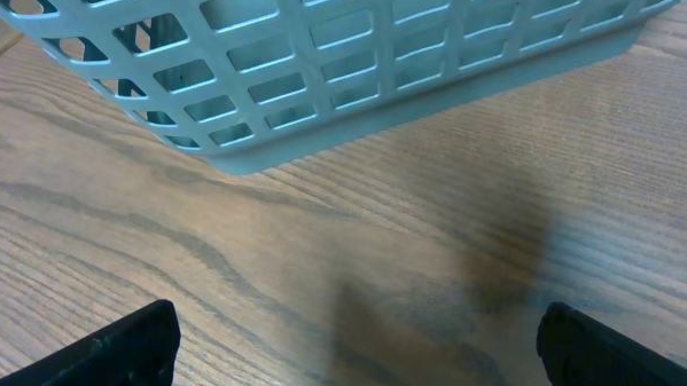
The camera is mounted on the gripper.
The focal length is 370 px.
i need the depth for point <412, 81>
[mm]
200 mm

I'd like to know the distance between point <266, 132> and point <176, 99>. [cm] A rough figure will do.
5 cm

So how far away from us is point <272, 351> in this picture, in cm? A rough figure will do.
19 cm

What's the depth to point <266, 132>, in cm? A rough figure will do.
20 cm

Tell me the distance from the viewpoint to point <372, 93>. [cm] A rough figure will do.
20 cm

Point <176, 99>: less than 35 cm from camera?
yes

